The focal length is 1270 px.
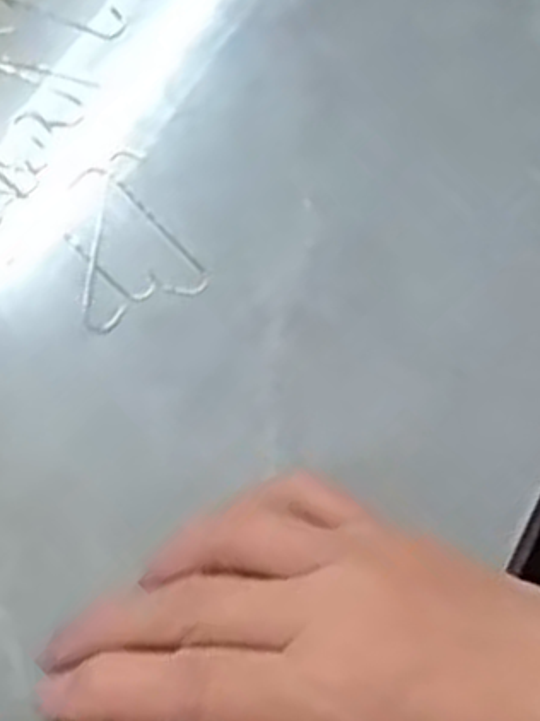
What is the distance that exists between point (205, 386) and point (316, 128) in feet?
0.355

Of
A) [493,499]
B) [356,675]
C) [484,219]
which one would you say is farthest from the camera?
[484,219]

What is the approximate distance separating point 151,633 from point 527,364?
15.5 cm

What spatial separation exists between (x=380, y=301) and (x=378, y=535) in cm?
9.6

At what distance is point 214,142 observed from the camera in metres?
0.453

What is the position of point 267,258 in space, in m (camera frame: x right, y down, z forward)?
(-0.001, -0.035, 0.437)

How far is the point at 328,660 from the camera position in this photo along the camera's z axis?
0.331 m

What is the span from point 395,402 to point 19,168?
0.156m

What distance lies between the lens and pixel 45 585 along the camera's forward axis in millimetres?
390

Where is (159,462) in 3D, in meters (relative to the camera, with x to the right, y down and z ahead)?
(-0.034, 0.031, 0.405)

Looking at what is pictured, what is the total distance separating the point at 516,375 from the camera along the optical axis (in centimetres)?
42.3

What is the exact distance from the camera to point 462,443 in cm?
41.3

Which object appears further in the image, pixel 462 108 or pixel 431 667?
pixel 462 108

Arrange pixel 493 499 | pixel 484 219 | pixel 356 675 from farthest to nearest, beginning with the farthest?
pixel 484 219 > pixel 493 499 > pixel 356 675

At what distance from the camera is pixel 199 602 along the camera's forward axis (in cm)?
34.9

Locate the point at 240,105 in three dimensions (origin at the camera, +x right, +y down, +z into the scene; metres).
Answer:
(-0.011, -0.093, 0.460)

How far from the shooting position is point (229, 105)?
459 mm

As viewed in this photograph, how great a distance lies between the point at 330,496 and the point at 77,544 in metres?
0.081

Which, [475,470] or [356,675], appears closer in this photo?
[356,675]

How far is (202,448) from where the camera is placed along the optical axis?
407 mm

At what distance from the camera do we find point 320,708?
0.324m
